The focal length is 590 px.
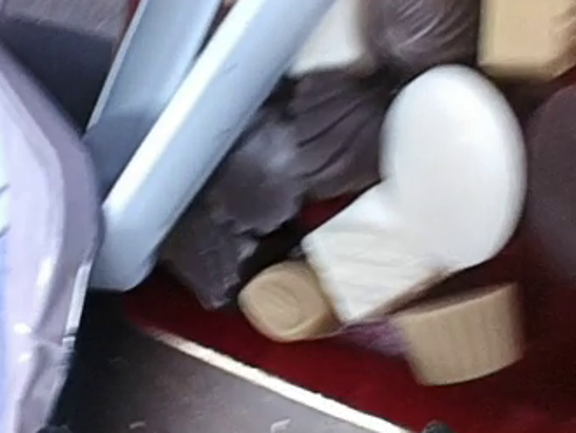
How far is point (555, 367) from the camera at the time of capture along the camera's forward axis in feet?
0.382

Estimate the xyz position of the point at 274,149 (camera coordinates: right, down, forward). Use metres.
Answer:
(-0.003, -0.015, 0.134)

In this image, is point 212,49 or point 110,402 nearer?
point 212,49

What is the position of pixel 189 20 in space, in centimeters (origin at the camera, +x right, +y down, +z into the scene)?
(-2.6, -5.2, 14.9)

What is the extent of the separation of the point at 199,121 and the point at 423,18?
0.175 feet

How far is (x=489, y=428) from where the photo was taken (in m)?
0.122

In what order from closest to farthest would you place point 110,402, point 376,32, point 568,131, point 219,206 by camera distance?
point 568,131 → point 376,32 → point 219,206 → point 110,402

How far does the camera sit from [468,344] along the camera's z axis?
11.5 centimetres

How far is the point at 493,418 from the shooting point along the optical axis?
122mm

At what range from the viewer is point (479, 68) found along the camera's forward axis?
0.378 feet

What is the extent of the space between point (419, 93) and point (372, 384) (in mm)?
65

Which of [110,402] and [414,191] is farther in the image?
[110,402]

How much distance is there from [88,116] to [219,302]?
0.102 metres

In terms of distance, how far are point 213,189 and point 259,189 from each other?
0.014 metres

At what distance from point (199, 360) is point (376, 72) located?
10.3 cm

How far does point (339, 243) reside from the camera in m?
0.131

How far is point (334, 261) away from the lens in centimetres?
13.2

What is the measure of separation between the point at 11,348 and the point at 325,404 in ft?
0.290

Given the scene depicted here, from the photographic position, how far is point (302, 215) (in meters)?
0.142

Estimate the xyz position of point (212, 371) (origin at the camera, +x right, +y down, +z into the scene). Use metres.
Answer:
(-0.022, 0.047, 0.176)

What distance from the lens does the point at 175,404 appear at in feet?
0.606

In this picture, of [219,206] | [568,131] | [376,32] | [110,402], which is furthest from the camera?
[110,402]
